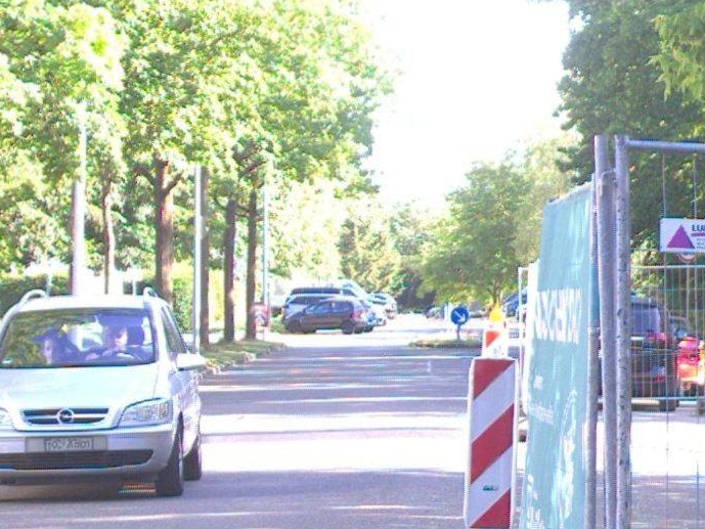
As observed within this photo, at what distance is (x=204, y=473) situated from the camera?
91.1 ft

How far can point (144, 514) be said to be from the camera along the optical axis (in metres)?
24.9

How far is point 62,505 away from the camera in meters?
26.4

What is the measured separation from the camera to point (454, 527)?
75.4 ft

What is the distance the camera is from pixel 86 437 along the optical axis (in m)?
27.5
